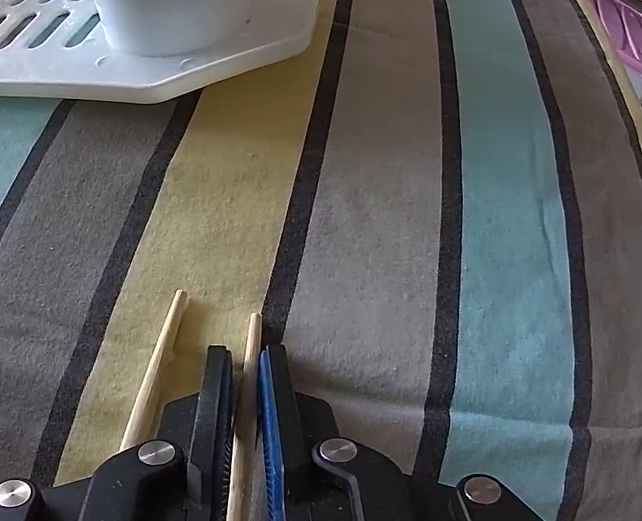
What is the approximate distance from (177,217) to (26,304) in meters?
0.058

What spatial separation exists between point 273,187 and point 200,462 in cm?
9.9

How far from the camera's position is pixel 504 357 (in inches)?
5.31

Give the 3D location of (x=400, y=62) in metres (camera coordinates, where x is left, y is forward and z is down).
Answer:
(-0.038, 0.191, -0.086)

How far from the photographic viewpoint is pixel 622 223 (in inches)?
6.46

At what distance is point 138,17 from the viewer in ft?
0.482

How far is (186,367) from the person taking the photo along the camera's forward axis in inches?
4.87

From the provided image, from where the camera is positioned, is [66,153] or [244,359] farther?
[66,153]

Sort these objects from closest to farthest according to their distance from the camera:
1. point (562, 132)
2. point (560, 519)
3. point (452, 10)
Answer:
point (560, 519)
point (562, 132)
point (452, 10)

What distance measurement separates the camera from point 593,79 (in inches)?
8.12

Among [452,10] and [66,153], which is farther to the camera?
[452,10]

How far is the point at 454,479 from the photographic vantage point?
11.8cm

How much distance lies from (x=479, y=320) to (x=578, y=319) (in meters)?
0.040

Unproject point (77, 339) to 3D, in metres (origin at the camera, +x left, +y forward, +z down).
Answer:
(0.071, 0.123, 0.024)

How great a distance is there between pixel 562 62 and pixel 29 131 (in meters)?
0.259

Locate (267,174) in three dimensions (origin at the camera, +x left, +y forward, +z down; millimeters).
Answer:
(18, 156, -29)

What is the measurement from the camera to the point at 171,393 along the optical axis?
0.392ft

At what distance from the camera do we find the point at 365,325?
0.445 ft

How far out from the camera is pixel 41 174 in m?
0.147

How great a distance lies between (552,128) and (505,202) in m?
0.055

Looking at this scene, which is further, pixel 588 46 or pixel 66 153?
pixel 588 46

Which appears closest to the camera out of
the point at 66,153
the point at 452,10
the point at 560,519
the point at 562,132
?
the point at 560,519

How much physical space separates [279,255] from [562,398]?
10.3cm
